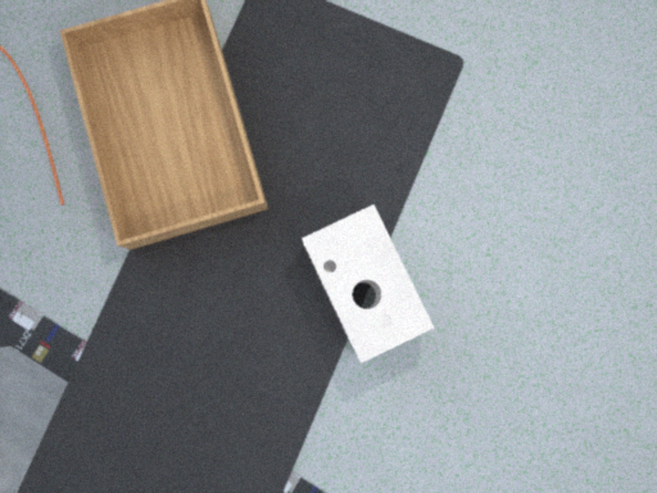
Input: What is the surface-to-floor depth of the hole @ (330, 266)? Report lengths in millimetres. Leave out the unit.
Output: 19
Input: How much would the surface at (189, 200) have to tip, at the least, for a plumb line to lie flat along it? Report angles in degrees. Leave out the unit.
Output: 90
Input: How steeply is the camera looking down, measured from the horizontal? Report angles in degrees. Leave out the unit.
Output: 85
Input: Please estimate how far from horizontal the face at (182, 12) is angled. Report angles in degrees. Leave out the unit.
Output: 89
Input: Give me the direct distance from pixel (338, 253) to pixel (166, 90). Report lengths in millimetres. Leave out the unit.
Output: 287
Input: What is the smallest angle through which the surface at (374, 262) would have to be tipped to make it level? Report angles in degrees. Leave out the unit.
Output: 0
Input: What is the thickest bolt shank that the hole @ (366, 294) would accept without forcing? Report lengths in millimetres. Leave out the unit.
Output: 30
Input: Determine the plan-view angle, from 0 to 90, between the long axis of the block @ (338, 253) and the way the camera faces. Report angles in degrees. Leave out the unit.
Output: 27
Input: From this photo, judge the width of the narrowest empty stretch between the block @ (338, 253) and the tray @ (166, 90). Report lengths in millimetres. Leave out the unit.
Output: 59
